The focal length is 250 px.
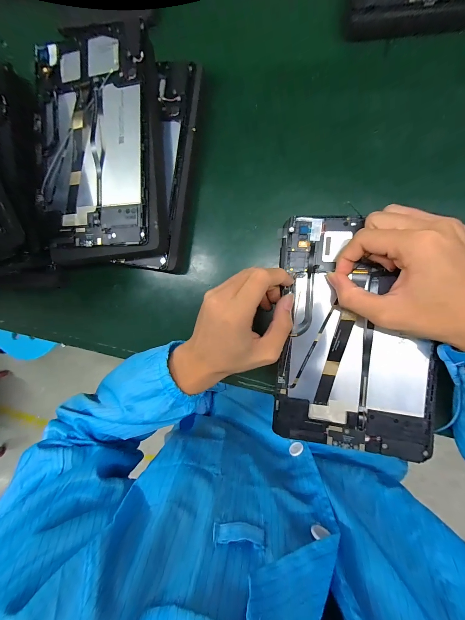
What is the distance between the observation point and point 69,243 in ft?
0.973

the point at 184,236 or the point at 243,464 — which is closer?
the point at 243,464

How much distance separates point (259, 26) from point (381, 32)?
13.0cm

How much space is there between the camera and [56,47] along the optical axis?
293mm

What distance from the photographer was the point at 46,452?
261 mm

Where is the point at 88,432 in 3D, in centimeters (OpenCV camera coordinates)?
(-16.9, 14.4, 29.0)

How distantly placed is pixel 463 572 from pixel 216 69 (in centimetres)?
55.6

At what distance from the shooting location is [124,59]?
0.889ft

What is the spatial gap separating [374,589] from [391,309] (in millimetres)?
214

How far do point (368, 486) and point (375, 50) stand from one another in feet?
1.569

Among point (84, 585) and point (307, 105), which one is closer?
point (84, 585)

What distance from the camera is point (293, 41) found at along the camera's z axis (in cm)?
27.6

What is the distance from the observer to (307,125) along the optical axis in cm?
29.2

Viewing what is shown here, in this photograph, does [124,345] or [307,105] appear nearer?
[307,105]

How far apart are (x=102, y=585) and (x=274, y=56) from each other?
49.3cm

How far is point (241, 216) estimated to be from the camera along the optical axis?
320mm

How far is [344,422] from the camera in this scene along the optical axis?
0.257 m

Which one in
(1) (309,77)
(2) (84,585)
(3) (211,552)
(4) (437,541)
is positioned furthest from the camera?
(1) (309,77)

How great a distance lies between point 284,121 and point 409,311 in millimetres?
257

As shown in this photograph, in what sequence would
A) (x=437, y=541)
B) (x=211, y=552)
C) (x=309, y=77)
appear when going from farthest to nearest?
(x=309, y=77), (x=437, y=541), (x=211, y=552)

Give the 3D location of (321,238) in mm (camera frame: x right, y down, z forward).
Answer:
(95, -76, 261)

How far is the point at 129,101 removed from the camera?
10.82 inches

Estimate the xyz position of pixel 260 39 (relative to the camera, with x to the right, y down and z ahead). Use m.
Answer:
(0.032, -0.308, 0.281)
